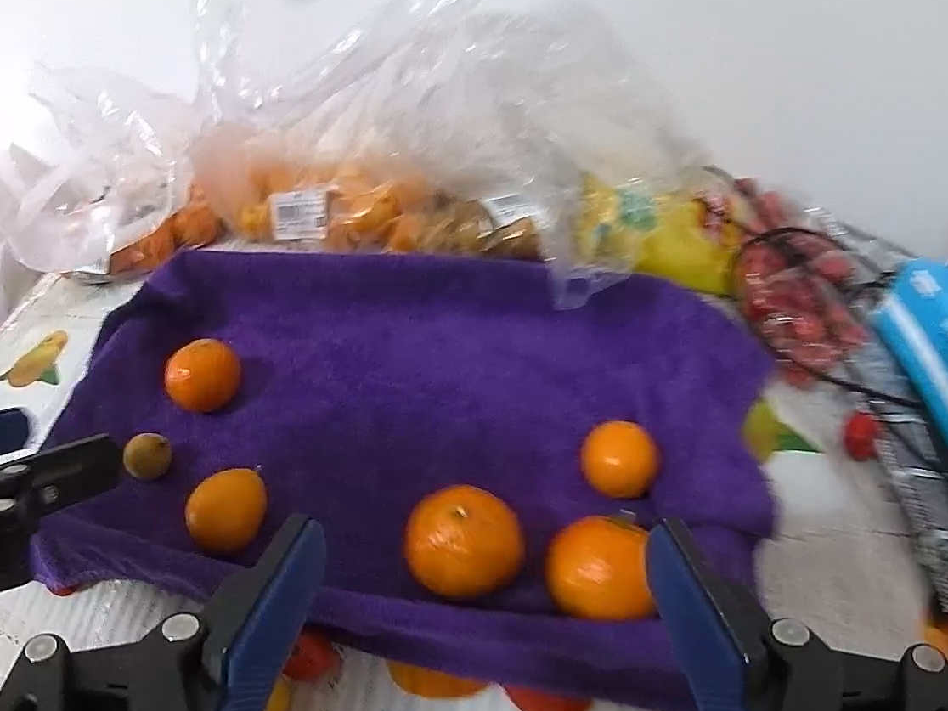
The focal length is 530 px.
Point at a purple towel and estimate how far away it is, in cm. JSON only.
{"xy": [397, 380], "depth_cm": 28.0}
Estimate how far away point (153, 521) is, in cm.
21.1
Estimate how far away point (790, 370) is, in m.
0.277
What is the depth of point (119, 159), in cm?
25.6
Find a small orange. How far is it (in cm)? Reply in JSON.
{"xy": [200, 372], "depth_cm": 24.5}
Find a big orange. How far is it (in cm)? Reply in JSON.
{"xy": [464, 540], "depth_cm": 17.9}
